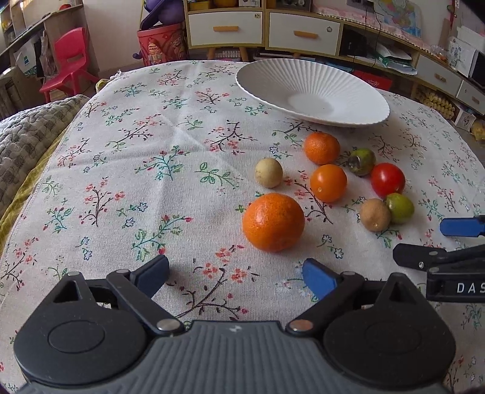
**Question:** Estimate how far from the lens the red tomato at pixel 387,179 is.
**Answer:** 17.4 centimeters

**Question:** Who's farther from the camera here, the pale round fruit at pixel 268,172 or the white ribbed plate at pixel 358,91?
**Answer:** the white ribbed plate

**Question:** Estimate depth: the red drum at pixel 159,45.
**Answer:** 91.8 centimeters

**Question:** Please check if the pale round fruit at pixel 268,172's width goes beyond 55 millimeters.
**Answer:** no

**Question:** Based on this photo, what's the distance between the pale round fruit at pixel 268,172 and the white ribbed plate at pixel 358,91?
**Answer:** 23.6 centimeters

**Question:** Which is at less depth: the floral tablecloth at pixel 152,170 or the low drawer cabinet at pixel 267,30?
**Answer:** the floral tablecloth

